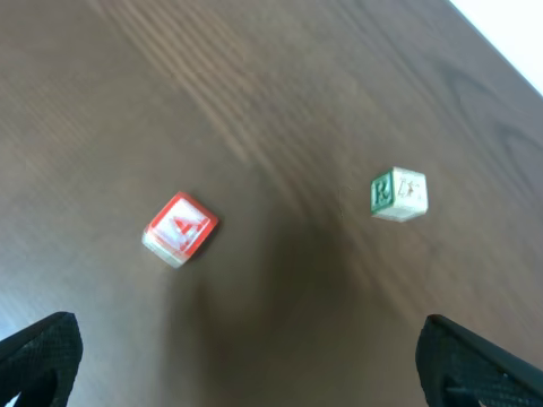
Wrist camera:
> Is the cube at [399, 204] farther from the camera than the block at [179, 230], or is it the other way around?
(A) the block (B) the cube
B
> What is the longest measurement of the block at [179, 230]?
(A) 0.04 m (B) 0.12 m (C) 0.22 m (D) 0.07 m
A
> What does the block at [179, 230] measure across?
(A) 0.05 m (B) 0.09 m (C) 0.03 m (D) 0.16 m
C
